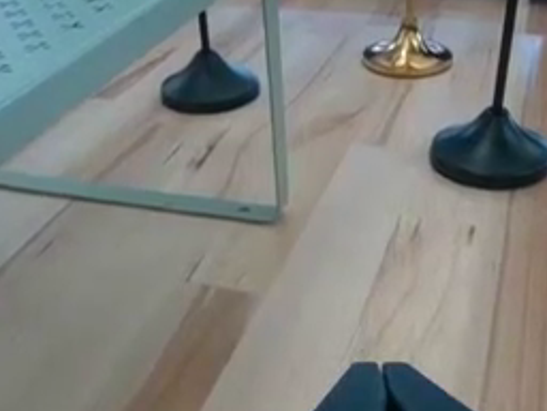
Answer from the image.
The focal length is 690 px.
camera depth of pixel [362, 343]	28.8 centimetres
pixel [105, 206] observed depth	39.7 centimetres
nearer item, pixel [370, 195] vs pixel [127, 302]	pixel [127, 302]
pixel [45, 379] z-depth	28.5 centimetres
